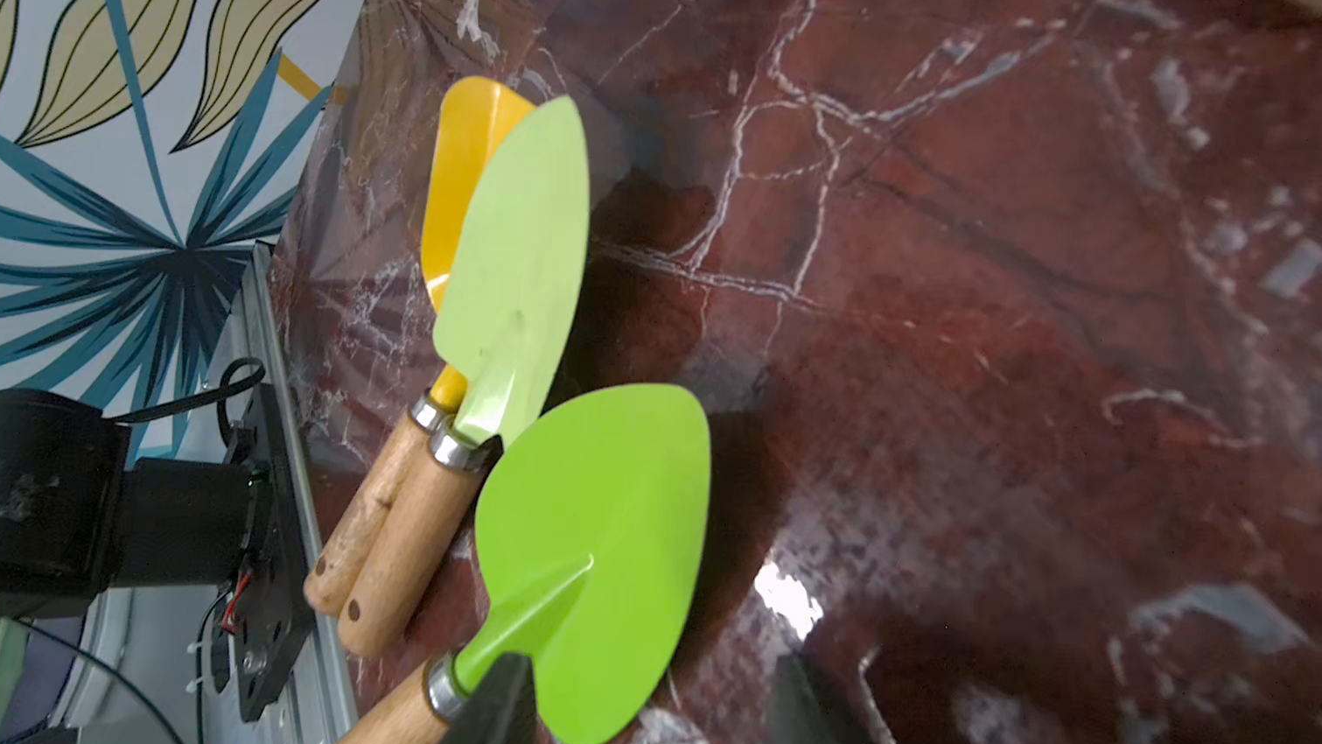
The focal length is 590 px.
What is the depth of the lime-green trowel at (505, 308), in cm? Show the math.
Physical size ≈ 17.6 cm
Opposite edges: (407, 622), (571, 100)
Size in pixels = √((571 − 407)² + (622 − 100)²) = 547 px
Depth = focal length × physical size / size in pixels = 590 × 17.6 / 547 = 19.0 cm
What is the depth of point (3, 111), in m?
0.43
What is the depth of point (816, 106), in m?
0.14
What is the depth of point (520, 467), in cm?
16.4
